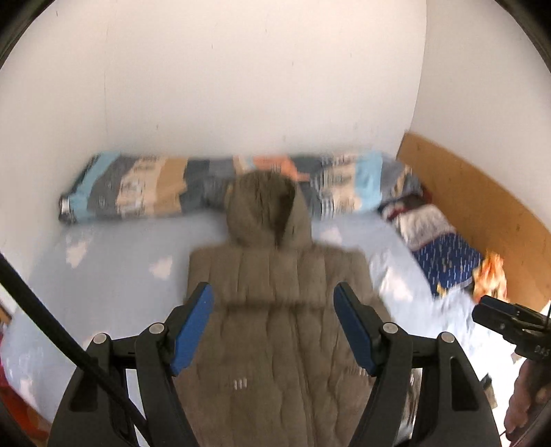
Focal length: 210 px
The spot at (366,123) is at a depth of 114.1 centimetres.
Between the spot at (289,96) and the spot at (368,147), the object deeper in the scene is the spot at (368,147).
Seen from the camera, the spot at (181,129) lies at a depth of 101.4 centimetres.
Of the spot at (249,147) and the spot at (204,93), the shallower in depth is the spot at (204,93).
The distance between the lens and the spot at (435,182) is 97.2 centimetres.
